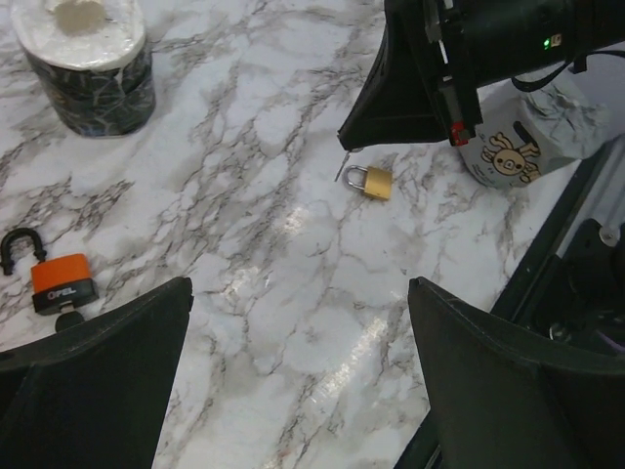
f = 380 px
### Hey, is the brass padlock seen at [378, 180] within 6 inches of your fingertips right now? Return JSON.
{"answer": false}

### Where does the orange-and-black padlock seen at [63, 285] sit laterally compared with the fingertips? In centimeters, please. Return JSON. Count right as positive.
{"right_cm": -20.2}

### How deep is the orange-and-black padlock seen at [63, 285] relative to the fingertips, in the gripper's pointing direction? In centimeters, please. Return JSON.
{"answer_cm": 9.1}

